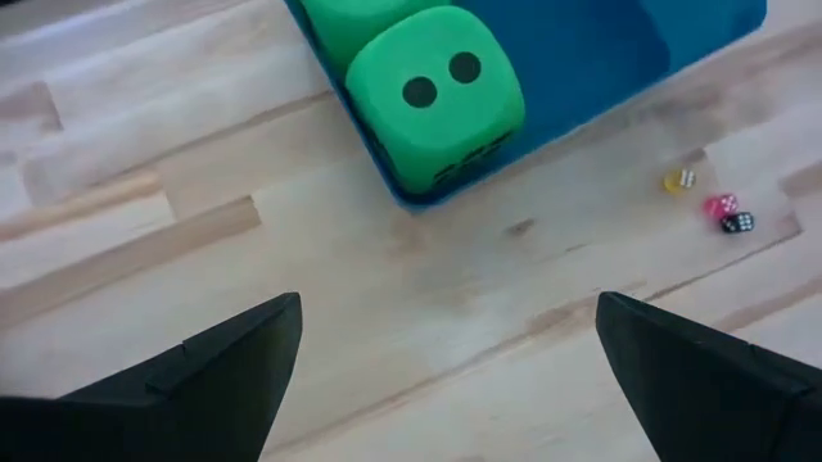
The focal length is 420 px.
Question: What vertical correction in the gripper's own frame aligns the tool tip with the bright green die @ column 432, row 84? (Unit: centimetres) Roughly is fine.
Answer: 6 centimetres up

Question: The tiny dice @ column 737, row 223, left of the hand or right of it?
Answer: right

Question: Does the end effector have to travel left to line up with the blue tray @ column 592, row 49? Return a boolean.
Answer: false

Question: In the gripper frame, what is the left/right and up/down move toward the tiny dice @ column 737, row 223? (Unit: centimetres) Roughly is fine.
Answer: 22 centimetres right, 4 centimetres down

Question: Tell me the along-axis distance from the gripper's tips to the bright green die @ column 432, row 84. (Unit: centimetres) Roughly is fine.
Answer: 13 centimetres

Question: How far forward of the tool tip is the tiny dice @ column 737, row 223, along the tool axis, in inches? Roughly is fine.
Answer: 7 inches

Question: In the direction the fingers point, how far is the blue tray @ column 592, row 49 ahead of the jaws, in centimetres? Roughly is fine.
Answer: 24 centimetres

